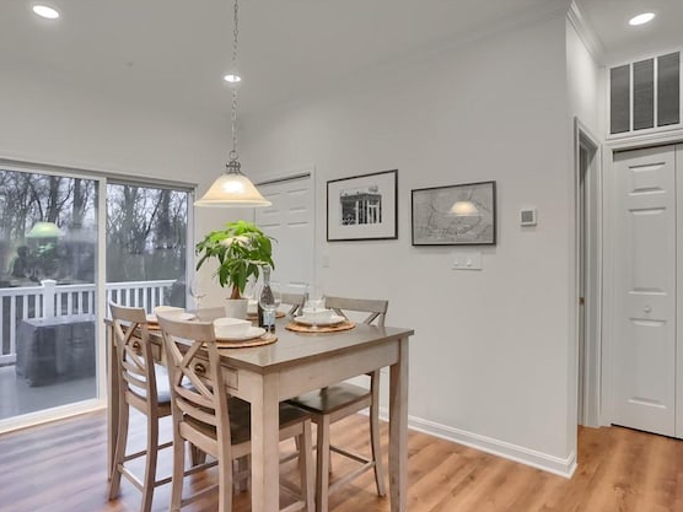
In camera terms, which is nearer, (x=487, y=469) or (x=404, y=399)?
(x=404, y=399)

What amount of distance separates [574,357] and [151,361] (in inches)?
92.5

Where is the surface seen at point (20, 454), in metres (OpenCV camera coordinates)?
(-2.05, 1.27, 2.79)

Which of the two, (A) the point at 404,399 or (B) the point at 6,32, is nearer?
(A) the point at 404,399

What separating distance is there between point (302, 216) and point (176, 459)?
2573 mm

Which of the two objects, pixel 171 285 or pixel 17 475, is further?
pixel 171 285

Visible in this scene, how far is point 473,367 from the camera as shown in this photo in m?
2.99

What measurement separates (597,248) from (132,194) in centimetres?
384

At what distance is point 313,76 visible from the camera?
360 centimetres

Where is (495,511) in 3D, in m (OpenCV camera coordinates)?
(0.76, 1.26, 2.22)

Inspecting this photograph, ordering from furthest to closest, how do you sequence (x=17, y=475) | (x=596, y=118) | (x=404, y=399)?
(x=596, y=118) > (x=17, y=475) > (x=404, y=399)

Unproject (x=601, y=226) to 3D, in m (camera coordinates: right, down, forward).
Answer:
(1.88, -0.21, 3.29)

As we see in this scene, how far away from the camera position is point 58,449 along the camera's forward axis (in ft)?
9.40

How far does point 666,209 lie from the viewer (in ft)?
10.2

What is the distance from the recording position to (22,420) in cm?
326

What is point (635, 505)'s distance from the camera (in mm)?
2294

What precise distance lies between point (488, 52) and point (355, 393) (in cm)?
228

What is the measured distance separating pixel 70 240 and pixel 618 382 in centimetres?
434

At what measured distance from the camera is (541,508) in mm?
2251

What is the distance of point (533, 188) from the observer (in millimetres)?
2711

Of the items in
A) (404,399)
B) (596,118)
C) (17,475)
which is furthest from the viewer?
(596,118)

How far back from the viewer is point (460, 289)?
3036 mm

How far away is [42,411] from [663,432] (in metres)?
4.52
